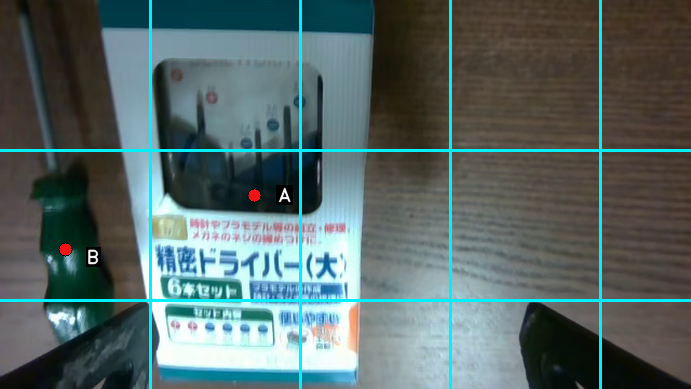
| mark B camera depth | 12.5 centimetres |
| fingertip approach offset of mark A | 2.8 centimetres |
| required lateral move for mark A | Left |
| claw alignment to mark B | Left 10.0 centimetres, then up 0.1 centimetres |
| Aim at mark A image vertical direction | Up |
